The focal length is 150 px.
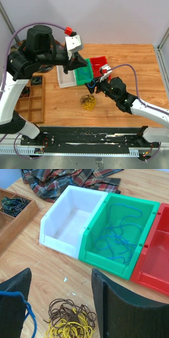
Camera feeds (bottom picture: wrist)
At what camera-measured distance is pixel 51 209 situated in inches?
15.20

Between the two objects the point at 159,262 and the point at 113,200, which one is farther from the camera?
the point at 113,200

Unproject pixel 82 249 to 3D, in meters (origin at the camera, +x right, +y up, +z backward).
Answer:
(-0.006, 0.008, -0.346)

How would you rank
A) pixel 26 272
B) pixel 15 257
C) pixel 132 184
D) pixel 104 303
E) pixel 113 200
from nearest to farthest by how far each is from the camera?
pixel 104 303 → pixel 26 272 → pixel 113 200 → pixel 15 257 → pixel 132 184

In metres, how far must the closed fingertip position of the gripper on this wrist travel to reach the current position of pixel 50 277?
0.240

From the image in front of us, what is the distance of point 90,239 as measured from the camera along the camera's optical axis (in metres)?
0.358

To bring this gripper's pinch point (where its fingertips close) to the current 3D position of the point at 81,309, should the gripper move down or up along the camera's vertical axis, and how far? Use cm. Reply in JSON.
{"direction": "down", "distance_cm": 9.1}

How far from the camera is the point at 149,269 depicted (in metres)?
0.356

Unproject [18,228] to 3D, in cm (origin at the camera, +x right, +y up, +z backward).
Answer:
(-20.5, 8.0, -45.2)

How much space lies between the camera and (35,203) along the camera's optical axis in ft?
1.551

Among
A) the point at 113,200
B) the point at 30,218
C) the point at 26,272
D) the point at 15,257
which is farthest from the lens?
the point at 30,218

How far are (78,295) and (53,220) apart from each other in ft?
0.677

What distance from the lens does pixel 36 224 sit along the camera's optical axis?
0.474 meters

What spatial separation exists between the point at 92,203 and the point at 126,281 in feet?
0.755

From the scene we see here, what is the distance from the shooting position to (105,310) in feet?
0.325

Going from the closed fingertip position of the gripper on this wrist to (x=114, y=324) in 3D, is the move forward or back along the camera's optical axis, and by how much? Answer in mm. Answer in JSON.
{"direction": "back", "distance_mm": 67}

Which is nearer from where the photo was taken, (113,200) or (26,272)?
(26,272)

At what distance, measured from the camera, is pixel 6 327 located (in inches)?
3.29

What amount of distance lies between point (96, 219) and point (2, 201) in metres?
0.303

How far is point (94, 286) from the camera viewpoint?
0.132m

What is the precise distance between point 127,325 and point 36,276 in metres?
0.349

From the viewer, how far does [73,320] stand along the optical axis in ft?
0.925

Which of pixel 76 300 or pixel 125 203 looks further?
pixel 125 203

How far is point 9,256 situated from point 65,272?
0.182m

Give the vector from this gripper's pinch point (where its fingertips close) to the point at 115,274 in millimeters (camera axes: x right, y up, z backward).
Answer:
(87, -27, -185)

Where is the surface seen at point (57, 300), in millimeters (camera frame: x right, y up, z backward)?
(-60, -107, -337)

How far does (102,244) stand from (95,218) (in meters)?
0.081
